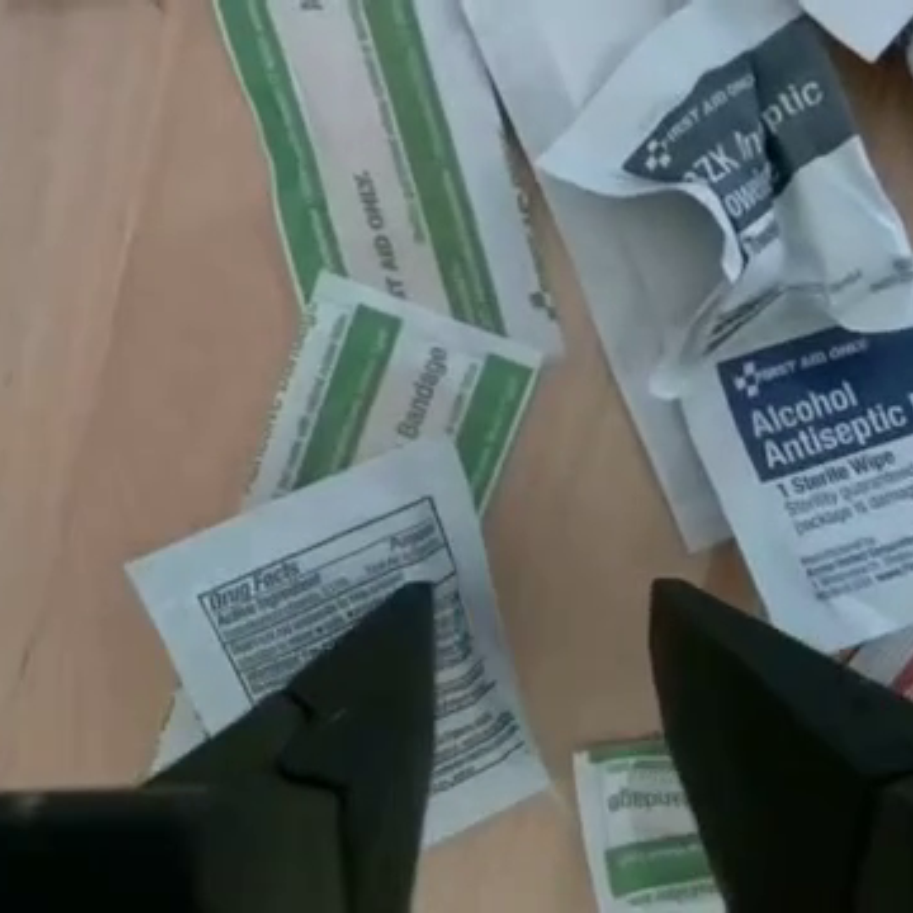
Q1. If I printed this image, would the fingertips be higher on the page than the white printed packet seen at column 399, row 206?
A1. No.

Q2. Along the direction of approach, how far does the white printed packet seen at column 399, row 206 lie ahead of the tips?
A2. In the pointing direction, the distance still to close between the jaws and the white printed packet seen at column 399, row 206 is 0.025 meters.

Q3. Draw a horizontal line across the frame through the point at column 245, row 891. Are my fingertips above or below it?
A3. In the frame, the fingertips are above the point at column 245, row 891.

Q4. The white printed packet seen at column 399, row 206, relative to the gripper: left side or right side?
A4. Relative to the gripper, the white printed packet seen at column 399, row 206 is on the left.

